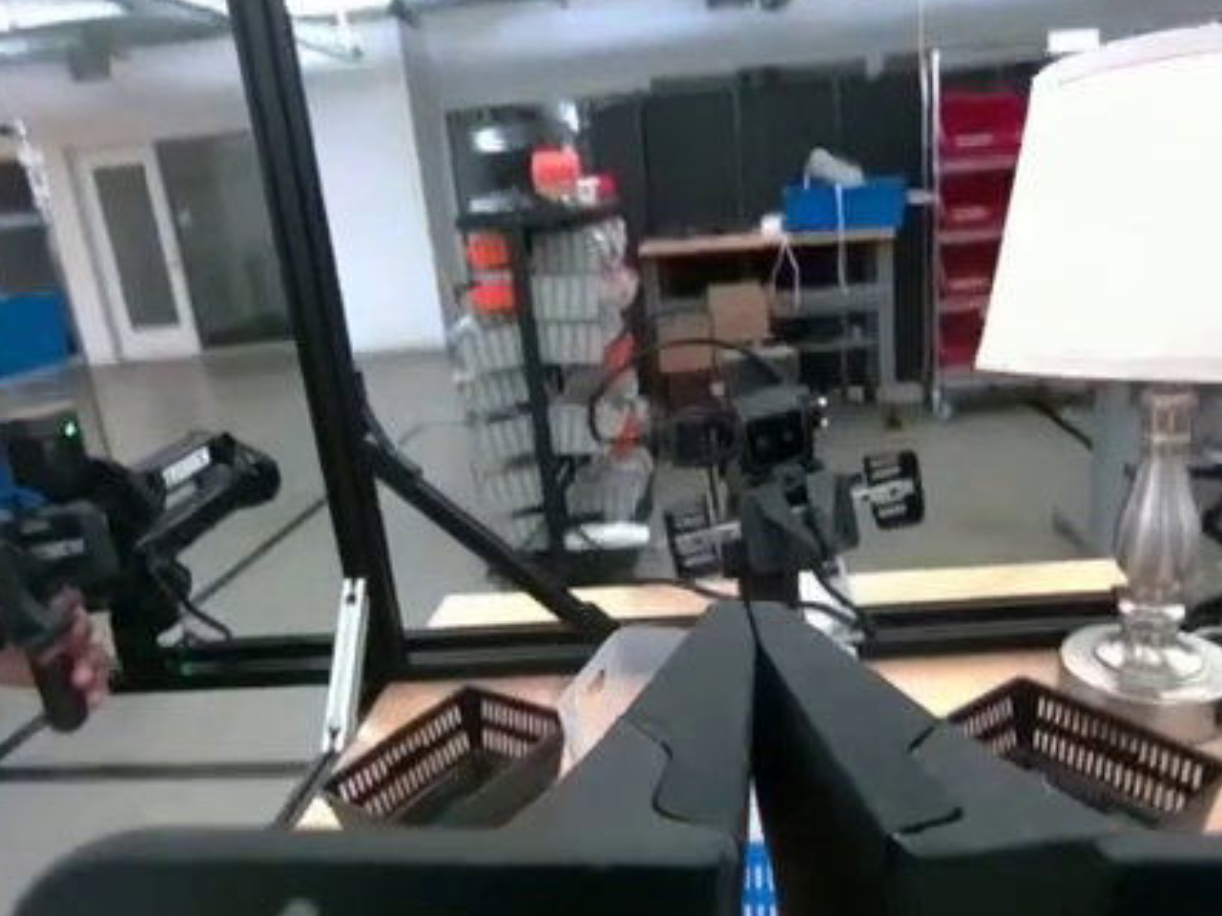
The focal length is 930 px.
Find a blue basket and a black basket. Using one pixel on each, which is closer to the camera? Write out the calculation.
Blue basket: pixel (825, 207), depth ~ 400.3 cm
Black basket: pixel (1149, 780), depth ~ 58.6 cm
Comparison: 58.6 < 400.3
Answer: black basket
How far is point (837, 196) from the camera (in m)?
3.99
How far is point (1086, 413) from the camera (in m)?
4.35
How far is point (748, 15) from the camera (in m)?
4.43
